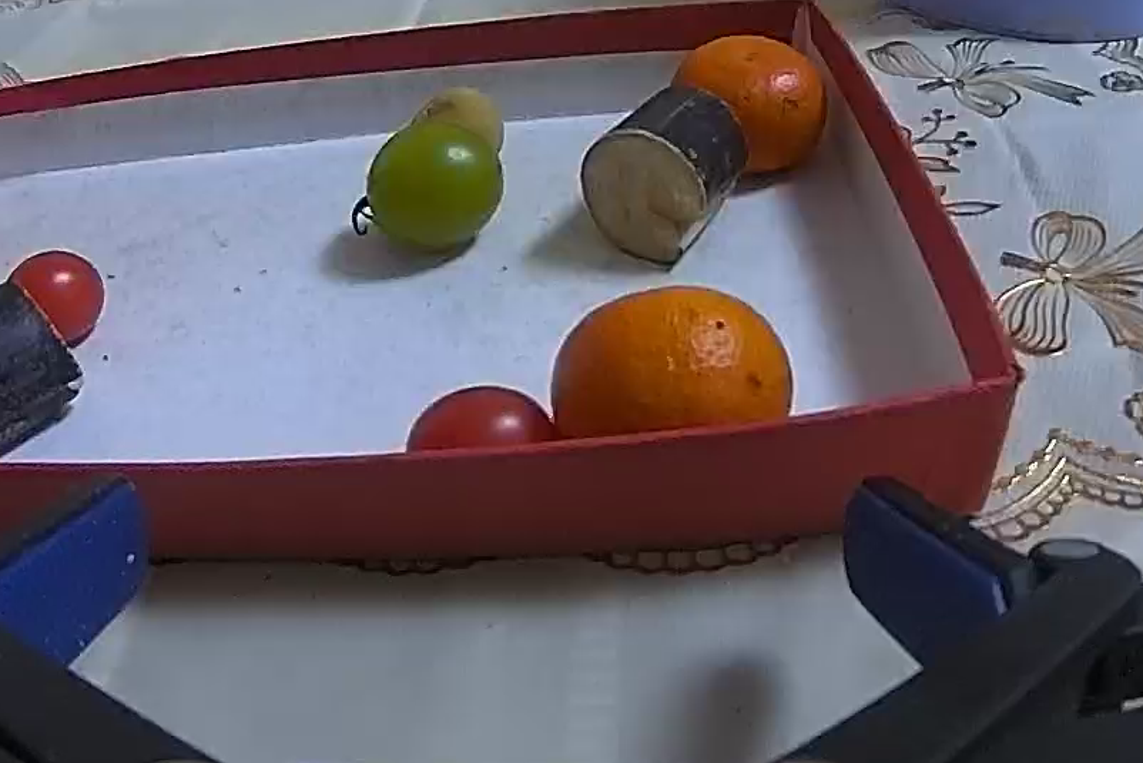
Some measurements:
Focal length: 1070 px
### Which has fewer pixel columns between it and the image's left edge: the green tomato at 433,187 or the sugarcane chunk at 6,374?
The sugarcane chunk.

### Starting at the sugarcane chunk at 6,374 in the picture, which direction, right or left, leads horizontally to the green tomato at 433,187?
Right.

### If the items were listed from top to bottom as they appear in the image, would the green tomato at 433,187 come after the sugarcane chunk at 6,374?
No.

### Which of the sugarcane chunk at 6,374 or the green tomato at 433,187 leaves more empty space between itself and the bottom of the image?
The green tomato.

